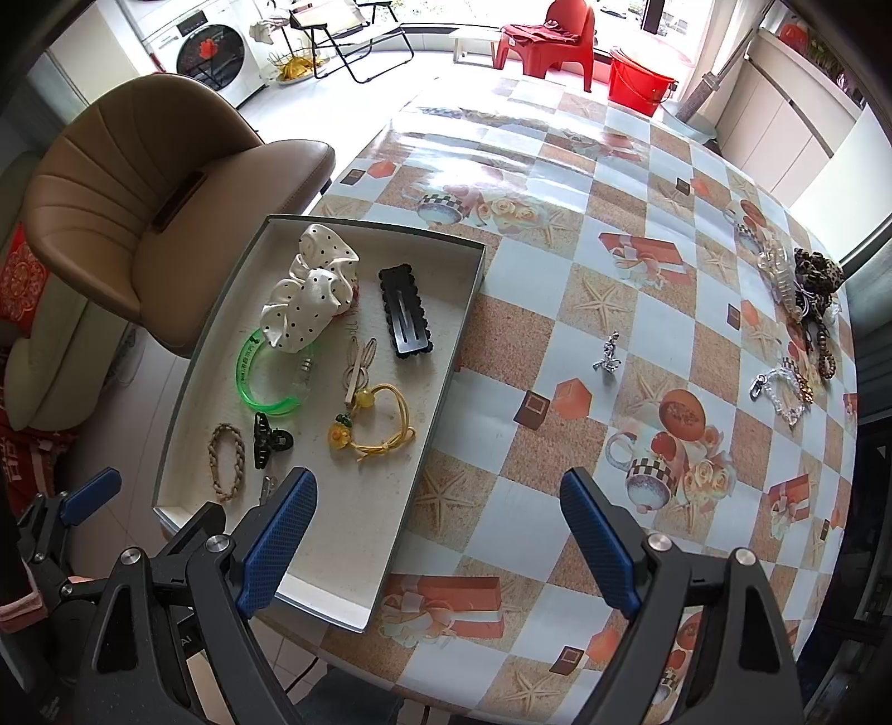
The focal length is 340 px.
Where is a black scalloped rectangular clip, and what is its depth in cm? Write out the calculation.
Pixel: (410, 336)
Opposite edges: (386, 315), (422, 306)
Span in pixels = √((422 - 386)² + (315 - 306)²) = 37 px
Real span ≈ 2.8 cm
Depth = focal length × real span / span in pixels = 340 × 2.8 / 37 = 25.7 cm
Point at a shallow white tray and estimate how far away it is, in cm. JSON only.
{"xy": [339, 567], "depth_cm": 21.9}
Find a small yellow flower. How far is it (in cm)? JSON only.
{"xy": [339, 434], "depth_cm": 23.5}
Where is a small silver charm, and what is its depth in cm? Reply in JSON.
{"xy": [608, 361], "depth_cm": 24.5}
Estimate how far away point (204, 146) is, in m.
0.508
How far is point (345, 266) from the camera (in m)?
0.240
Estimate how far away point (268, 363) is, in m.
0.263
